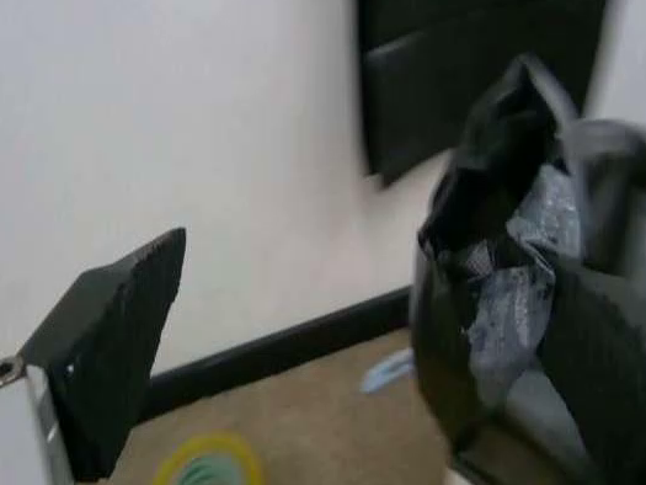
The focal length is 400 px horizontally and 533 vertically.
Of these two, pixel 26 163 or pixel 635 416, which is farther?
pixel 26 163

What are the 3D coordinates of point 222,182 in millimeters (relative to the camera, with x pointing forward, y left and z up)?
(427, 108, 48)

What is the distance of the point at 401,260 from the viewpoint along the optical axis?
0.55 m

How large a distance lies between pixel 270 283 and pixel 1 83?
0.995 ft

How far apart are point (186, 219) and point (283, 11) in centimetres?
19.1

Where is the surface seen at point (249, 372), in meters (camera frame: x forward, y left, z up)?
(0.530, 0.097, -0.130)

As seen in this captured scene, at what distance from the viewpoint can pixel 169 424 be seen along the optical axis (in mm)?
501

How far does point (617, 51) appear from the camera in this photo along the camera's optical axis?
526mm

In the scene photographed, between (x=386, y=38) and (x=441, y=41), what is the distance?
0.07 m

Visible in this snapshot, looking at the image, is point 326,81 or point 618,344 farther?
point 326,81

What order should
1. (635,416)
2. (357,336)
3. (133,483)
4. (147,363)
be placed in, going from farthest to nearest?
(357,336) > (133,483) > (147,363) > (635,416)

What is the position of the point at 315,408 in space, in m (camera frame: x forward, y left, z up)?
(0.511, 0.008, -0.159)

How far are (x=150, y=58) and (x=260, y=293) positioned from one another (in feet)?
0.78

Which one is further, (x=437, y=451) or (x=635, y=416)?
(x=437, y=451)

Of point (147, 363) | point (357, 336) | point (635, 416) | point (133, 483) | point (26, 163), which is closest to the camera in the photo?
point (635, 416)

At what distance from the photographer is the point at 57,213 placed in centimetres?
38.5

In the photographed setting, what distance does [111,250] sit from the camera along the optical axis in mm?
416

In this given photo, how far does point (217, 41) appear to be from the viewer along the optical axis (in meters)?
0.37

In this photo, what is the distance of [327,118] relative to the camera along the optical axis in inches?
17.20

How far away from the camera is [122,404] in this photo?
0.287 ft

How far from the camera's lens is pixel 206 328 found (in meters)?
0.49

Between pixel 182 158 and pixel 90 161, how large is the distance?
86 mm

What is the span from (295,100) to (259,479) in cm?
30.3
